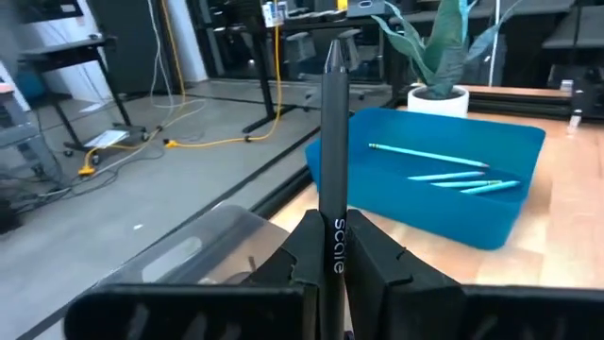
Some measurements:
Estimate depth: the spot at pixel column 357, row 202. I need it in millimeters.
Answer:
about 393 mm
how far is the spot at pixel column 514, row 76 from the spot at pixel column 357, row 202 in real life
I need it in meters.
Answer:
about 0.777 m
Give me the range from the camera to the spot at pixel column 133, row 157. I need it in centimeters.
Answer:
about 281.7 cm
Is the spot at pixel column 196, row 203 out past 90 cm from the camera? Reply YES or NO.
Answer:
YES
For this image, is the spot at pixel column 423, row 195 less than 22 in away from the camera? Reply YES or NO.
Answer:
YES
